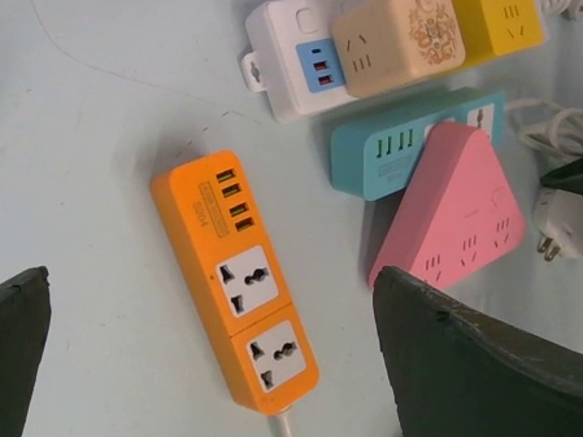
Which side of the orange power strip seen at column 201, row 192, right or left in the camera view, faces away from the pink triangular power strip seen at column 457, row 226?
left

Does a push to the right in the image carry the orange power strip seen at column 201, row 192 away from or toward the pink triangular power strip seen at column 457, row 226?
toward

